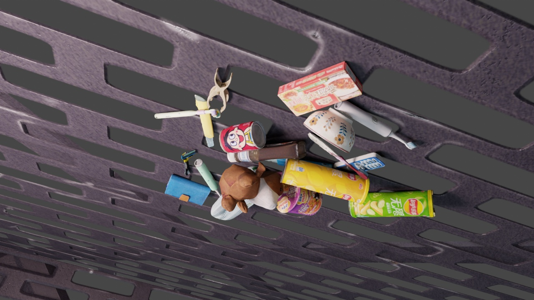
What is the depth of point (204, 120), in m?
0.915
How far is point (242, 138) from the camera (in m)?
0.871
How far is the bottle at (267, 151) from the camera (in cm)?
93.8
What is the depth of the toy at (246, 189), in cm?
98.4
